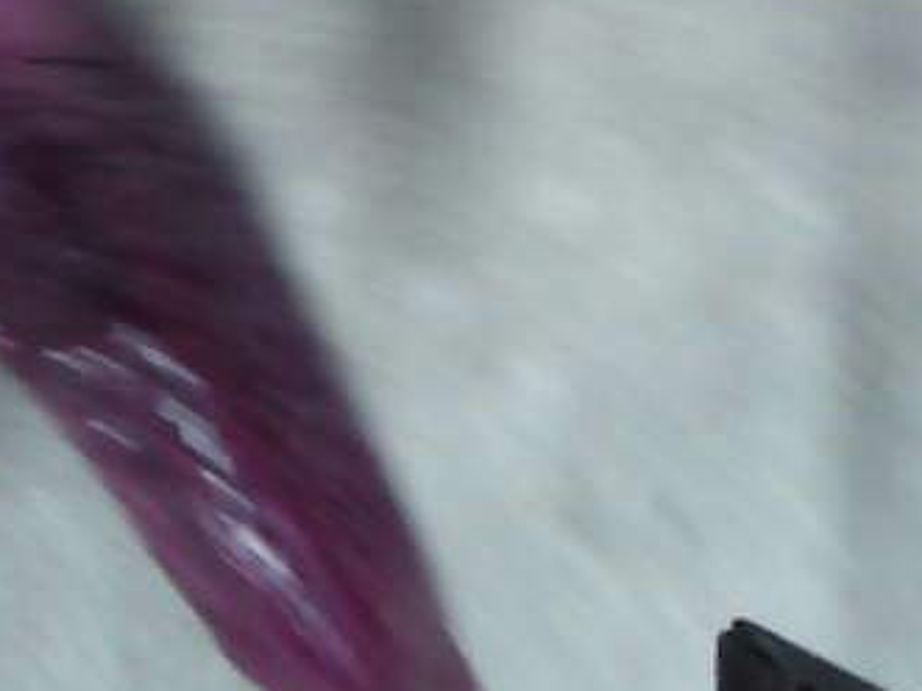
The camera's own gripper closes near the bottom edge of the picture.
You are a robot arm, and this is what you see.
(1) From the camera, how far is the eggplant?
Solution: 7.1 in
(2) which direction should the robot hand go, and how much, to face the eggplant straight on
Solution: left: 0.7 in; up: 0.4 in
